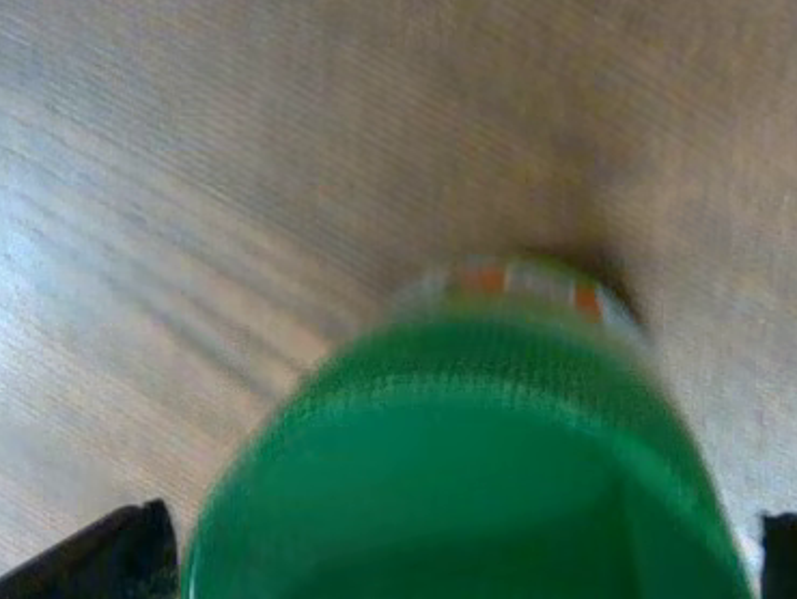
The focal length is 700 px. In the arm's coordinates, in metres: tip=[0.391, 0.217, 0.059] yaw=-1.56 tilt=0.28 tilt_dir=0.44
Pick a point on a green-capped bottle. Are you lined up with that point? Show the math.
Green-capped bottle: pixel (479, 447)
Going straight down, the gripper lands at: (449, 551)
Error right in the image ≈ 0.005 m
Error up in the image ≈ 0.023 m
Image right, in the arm's axes = (cos(yaw), sin(yaw)) = (cos(-1.56), sin(-1.56)) = (0.011, -1.000)
Image up, in the arm's axes = (-sin(yaw), cos(yaw)) = (1.000, 0.011)
Move = error right × image right + error up × image up = 0.005 × (0.011, -1.000) + 0.023 × (1.000, 0.011) = (0.023, -0.005) m
New position = tip + move = (0.391, 0.217) + (0.023, -0.005) = (0.414, 0.212) m
Length of the move = √(0.023² + (-0.005)²) = 0.024 m
Lined up (within 0.02 m)? 0.024 ≥ 0.02, so no
